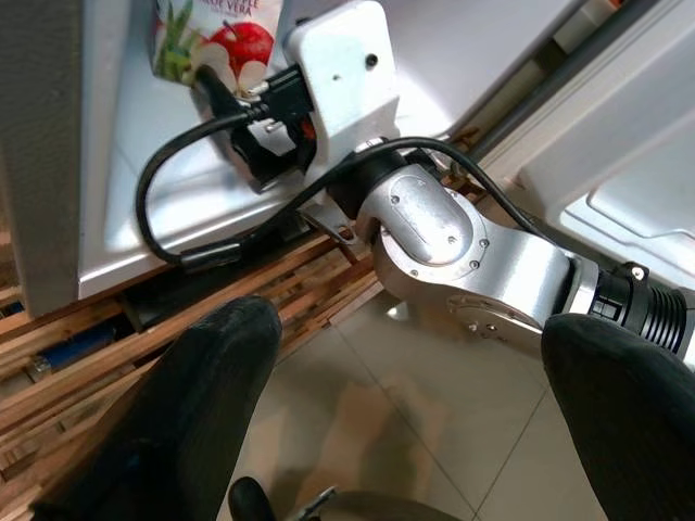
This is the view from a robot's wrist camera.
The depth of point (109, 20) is 11.4 cm.
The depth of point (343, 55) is 19.3 cm.
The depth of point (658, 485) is 6.5 cm.
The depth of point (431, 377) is 103.0 cm.
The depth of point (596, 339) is 8.2 cm.
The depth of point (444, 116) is 43.4 cm.
